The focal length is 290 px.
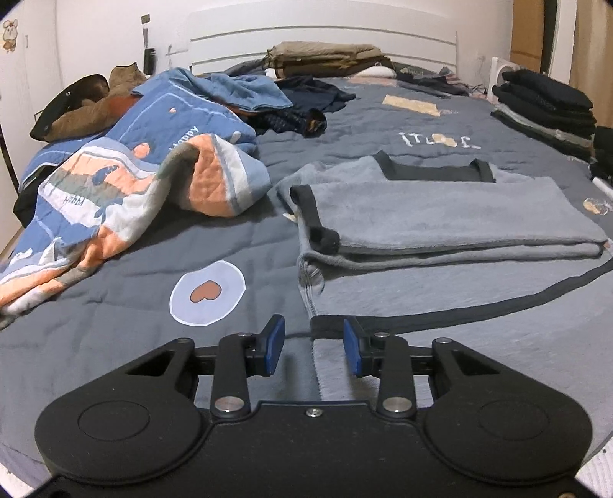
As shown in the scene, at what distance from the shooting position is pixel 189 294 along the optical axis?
0.22 m

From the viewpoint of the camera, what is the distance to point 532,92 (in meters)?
0.61

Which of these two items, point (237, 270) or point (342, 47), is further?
point (342, 47)

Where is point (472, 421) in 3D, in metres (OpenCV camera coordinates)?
(0.035, 0.037, 0.049)

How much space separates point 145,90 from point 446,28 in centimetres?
194.5

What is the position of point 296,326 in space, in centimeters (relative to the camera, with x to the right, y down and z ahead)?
(-1.3, 5.3, 20.4)

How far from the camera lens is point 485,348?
0.557 feet

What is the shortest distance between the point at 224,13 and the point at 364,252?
1.83m

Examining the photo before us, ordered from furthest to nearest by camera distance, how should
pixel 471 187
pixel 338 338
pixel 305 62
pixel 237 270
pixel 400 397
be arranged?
1. pixel 305 62
2. pixel 471 187
3. pixel 237 270
4. pixel 338 338
5. pixel 400 397

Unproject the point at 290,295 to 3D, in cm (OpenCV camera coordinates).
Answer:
(-1.9, 3.4, 22.5)

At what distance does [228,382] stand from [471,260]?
0.25 meters

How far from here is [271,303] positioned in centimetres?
21.8

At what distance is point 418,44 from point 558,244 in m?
1.82

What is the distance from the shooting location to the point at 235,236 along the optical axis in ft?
0.94

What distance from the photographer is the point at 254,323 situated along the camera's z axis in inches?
8.02

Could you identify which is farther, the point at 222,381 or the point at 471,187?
the point at 471,187

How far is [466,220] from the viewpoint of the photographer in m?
0.28

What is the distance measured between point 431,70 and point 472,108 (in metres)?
0.92

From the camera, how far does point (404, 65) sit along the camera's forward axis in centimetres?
147.6

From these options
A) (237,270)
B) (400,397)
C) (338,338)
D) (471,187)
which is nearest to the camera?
(400,397)

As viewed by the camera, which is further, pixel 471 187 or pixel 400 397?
pixel 471 187

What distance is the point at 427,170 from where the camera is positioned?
409 mm

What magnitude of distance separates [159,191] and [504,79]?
1114 millimetres
